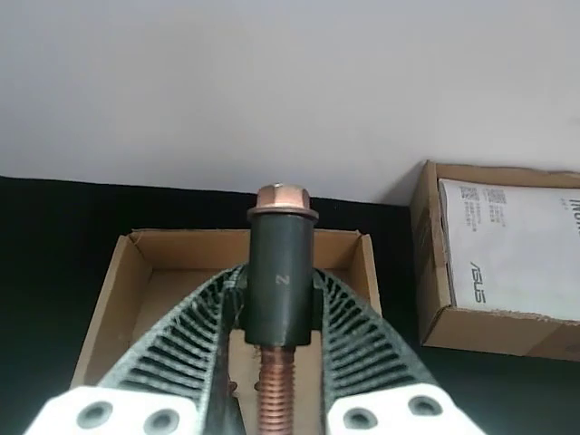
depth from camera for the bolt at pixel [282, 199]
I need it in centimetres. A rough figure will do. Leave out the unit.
12
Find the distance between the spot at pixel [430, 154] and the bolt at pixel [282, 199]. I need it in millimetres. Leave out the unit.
181
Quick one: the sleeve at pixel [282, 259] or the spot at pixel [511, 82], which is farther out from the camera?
spot at pixel [511, 82]
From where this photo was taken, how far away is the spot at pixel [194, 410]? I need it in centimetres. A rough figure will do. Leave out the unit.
8
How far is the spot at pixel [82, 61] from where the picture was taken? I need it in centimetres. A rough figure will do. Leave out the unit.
24
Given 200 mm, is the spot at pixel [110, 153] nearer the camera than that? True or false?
False
